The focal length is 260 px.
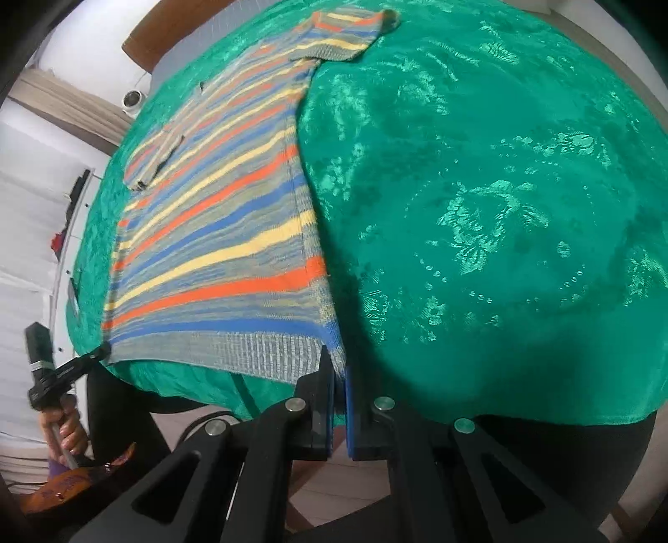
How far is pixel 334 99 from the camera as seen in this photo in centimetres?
17.6

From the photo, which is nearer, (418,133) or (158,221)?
(418,133)

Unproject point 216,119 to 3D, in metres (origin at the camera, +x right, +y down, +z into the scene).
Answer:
(-0.157, -0.214, 0.253)

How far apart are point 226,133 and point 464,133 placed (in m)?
0.23

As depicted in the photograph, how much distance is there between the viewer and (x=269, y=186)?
0.17 meters

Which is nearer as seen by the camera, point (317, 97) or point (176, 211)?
point (317, 97)

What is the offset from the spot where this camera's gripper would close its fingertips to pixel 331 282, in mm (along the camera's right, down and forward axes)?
(-4, -38, 12)

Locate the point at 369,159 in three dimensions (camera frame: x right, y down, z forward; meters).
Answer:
(0.020, -0.080, 0.149)

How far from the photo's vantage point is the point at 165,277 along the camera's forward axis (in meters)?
0.20

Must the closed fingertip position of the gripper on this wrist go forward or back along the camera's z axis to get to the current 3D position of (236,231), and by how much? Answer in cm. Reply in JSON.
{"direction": "forward", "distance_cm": 4.1}

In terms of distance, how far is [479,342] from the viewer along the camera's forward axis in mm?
105

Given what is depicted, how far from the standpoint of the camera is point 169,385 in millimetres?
218

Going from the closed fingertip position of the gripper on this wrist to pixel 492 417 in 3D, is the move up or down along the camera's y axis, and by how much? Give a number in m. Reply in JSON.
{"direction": "down", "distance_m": 0.031}

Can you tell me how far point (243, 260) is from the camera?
16.0 cm

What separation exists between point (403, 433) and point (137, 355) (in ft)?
0.89

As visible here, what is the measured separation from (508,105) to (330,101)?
144 millimetres

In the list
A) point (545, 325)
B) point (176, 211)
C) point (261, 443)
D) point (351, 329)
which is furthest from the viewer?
point (176, 211)

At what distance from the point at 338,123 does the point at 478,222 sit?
0.418 feet

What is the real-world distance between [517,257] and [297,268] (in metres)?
0.12

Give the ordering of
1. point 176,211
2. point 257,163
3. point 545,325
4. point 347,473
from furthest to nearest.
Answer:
point 347,473 → point 176,211 → point 257,163 → point 545,325

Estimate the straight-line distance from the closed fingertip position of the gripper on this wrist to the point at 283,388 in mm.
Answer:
58

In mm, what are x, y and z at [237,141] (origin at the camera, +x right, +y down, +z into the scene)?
(-98, -140, 208)

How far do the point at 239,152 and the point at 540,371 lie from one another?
271 millimetres

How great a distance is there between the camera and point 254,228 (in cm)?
16.2

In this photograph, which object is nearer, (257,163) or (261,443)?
(261,443)

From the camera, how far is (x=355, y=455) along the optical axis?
2.53 inches

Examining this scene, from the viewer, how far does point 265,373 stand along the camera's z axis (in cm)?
13.5
